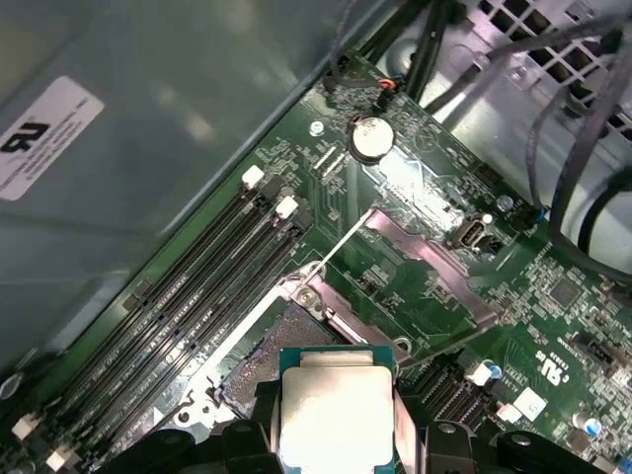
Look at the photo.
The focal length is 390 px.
How far does the spot at pixel [584, 291] sit from the spot at pixel [603, 30], in metres? A rough figure will do. Just the number. 0.12
Camera-to-spot at pixel [356, 28] range, in metres? A rough figure will do. Just the number. 0.19
Tell me how far into the scene the spot at pixel [584, 291] sits, measured from the camera. Give it in metres. A rough figure will do. Just the number. 0.19
The spot at pixel [540, 248] — depth, in metres? A rough figure will do. Just the number. 0.19
Depth estimate for the spot at pixel [471, 73], please. Give it in metres. A rough figure will do. Just the number. 0.21
which is nearer, the spot at pixel [603, 30] or the spot at pixel [437, 84] spot at pixel [603, 30]
What's the z-distance of the spot at pixel [523, 18] from the camera, in metres? A rough figure will do. Just the number. 0.19
